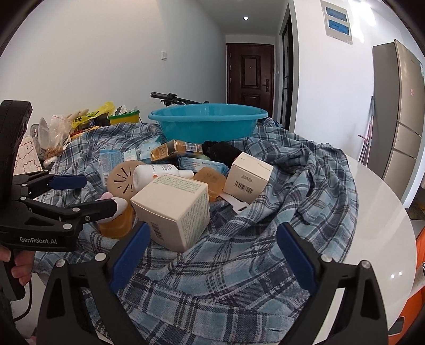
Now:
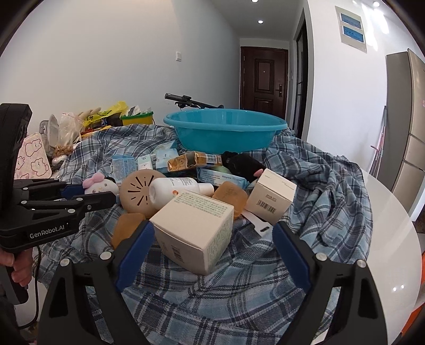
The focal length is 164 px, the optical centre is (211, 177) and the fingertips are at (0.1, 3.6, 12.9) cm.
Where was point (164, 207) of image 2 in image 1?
[144, 188]
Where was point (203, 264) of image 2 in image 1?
[180, 239]
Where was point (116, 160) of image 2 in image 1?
[103, 154]
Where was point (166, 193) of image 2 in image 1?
[147, 177]
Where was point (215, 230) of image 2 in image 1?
[189, 204]
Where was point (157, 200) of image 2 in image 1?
[139, 185]
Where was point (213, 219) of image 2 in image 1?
[187, 195]
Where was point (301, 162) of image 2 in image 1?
[281, 148]
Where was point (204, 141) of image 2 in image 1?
[187, 133]
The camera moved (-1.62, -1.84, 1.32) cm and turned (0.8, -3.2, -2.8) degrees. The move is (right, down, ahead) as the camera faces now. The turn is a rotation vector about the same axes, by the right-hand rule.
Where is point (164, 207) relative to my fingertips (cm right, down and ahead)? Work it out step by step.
In image 1: (144, 188)
Lens distortion: small
With the camera's turn undone = (144, 188) rotated by (-0.8, 3.2, 2.8) degrees = (154, 187)
Parallax in y = 187 - 207 = -20 px
Pixels from centre = 187 - 177 = 10 px
Depth = (focal length * move down - pixels from centre * move ahead) / parallax = (164 * (-1.84) - 10 * 1.32) / (-20) = (-301.76 - 13.2) / (-20) = -314.96 / (-20) = 15.7 cm
Right of the camera ≈ -4.7 cm
Down from the camera ≈ 3.0 cm
From the fingertips = (right, down, depth) - fingertips = (-4.7, 3.0, 15.7) - (0.1, 3.6, 12.9) = (-4.8, -0.6, 2.8) cm
Would the fingertips close on that exact spot? no
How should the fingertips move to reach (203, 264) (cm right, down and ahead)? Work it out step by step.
In image 1: (180, 239)
Lens distortion: too large to triangulate
Estimated depth ≈ 12.6 cm
Right of the camera ≈ -0.7 cm
Down from the camera ≈ 7.5 cm
From the fingertips = (right, down, depth) - fingertips = (-0.7, 7.5, 12.6) - (0.1, 3.6, 12.9) = (-0.8, 3.9, -0.3) cm
Would the fingertips close on that exact spot? no
